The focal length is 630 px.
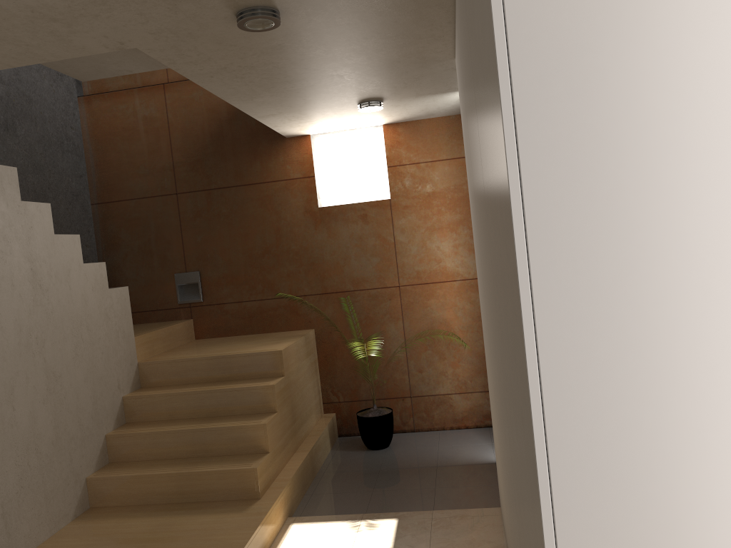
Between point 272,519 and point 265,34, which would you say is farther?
point 272,519

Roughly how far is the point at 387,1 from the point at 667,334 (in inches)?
76.0

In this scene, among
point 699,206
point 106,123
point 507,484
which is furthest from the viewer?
point 106,123

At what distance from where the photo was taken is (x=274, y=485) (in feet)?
12.4

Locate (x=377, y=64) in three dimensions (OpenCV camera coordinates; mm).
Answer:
(67, -1126, 3402)

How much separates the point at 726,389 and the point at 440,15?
7.09 feet

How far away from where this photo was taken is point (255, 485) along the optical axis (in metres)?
3.58

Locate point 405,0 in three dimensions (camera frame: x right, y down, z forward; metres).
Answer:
(0.16, -1.10, 2.54)

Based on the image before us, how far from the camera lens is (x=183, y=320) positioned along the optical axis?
17.6ft

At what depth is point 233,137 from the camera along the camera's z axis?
5284 millimetres

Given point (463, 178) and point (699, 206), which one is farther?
point (463, 178)

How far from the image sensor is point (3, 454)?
3.09 meters

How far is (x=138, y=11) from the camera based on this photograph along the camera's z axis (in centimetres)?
237

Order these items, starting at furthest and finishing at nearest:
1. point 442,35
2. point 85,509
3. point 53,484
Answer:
point 85,509, point 53,484, point 442,35

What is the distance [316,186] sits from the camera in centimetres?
523

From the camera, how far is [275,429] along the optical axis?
157 inches

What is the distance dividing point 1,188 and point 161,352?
6.20ft

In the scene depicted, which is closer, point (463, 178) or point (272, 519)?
point (272, 519)

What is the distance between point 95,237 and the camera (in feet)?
18.1

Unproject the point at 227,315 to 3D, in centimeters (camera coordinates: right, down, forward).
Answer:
(-117, 35, 538)

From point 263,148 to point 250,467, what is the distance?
272 cm

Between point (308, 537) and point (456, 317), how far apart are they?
7.39 feet

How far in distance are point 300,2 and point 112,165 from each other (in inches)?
140
